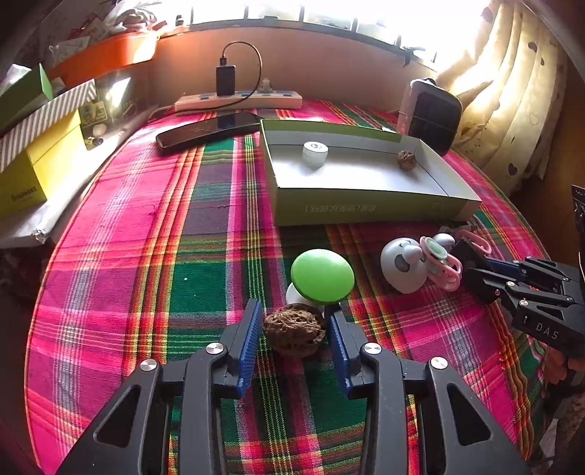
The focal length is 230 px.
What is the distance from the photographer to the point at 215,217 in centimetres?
17.3

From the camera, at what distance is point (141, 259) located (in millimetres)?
138

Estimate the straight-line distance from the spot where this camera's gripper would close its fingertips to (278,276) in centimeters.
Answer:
2.4

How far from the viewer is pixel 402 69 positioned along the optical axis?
0.428 meters

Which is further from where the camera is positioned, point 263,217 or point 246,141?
point 246,141

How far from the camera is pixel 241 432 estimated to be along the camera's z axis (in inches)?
3.26

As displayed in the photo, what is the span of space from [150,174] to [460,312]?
327mm

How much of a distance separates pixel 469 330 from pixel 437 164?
23.0 cm

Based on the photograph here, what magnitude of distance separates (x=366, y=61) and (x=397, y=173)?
17.37 inches

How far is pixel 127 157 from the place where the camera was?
0.750 feet

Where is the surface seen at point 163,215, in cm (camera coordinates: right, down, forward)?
(-10.9, -2.8, 16.8)

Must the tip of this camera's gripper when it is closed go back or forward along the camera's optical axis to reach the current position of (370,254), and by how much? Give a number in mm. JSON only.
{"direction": "forward", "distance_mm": 35}

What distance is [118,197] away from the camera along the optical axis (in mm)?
179

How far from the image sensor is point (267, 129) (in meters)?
0.240

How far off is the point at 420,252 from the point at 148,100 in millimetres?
664

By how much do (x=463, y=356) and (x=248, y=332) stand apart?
15.0 centimetres

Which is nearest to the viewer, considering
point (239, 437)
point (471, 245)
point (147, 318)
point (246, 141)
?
point (239, 437)

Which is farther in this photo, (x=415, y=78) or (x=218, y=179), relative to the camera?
(x=415, y=78)

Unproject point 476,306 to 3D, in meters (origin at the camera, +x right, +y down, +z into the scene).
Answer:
(0.159, 0.050, 0.142)

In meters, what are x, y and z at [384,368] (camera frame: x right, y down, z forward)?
(0.032, 0.041, 0.065)

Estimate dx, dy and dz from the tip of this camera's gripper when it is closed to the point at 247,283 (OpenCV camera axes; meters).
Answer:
(-0.028, -0.013, 0.008)

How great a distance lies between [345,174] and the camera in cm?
23.2

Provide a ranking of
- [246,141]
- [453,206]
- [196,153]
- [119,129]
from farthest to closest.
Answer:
[119,129] > [246,141] > [196,153] > [453,206]

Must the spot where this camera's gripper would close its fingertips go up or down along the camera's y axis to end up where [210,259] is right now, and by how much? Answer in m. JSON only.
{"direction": "up", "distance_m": 0.028}

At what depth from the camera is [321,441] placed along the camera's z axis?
83 millimetres

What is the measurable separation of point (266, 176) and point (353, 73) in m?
0.507

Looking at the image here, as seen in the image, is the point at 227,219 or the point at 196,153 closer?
the point at 227,219
